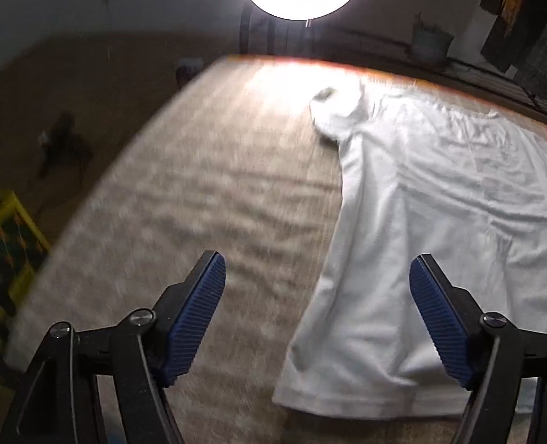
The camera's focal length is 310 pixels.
- Guess how far the checked cover seen at column 214, row 181 is from the lens. Report lengths in mm.
= 343
- Estimate, in the real 3D scene, the distance from the white T-shirt seen at column 453, row 220 to the surface at column 209, row 340. Report lengths in mm.
= 269
- Guess how far the white T-shirt seen at column 453, row 220 is from the lens. Report lengths in mm.
= 292
- Out of the surface at column 412, row 352 and the surface at column 430, row 266, which one is the farther away?
= surface at column 412, row 352
- Assess if the surface at column 354, row 102 is at a larger distance from the camera than the surface at column 274, row 395. Reply YES or NO.
= YES
